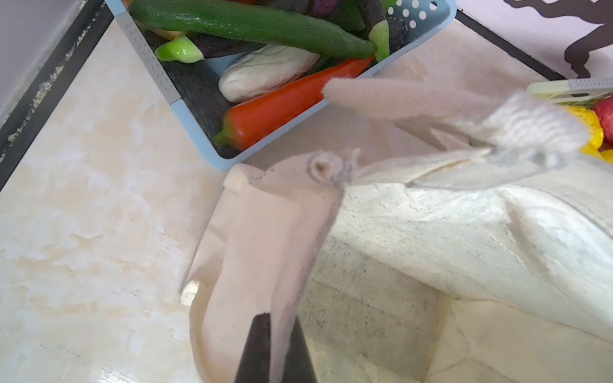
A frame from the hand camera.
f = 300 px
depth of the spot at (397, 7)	34.3 centimetres
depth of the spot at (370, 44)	29.6 centimetres
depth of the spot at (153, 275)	28.1 centimetres
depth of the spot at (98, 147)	27.1 centimetres
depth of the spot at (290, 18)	25.0 centimetres
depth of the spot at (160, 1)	21.6 centimetres
